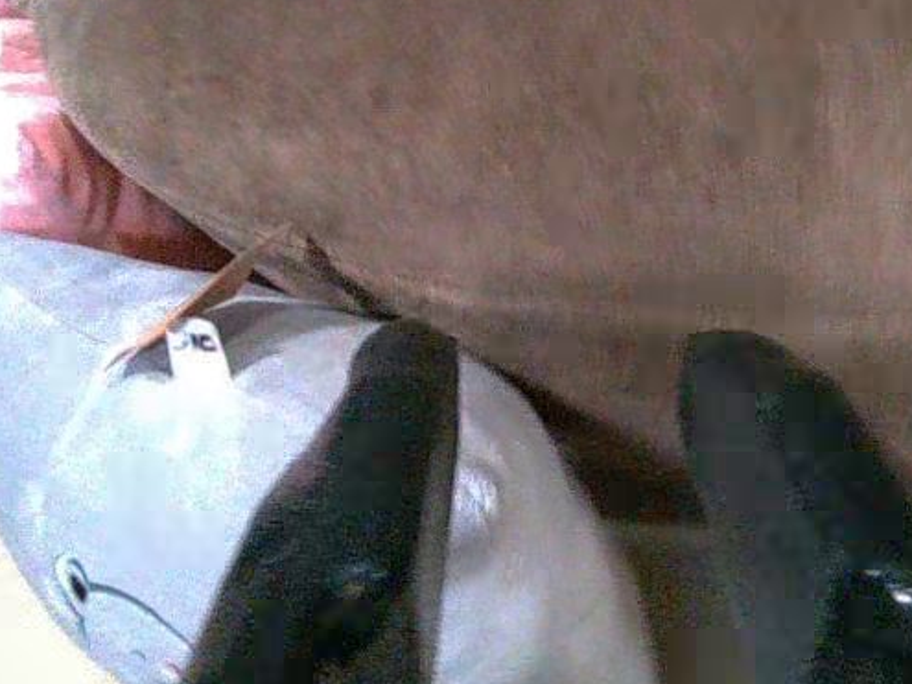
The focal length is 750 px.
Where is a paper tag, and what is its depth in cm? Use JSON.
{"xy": [194, 332], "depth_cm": 20.0}
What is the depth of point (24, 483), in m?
0.224
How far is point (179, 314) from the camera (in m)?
0.208
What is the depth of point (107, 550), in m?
0.200
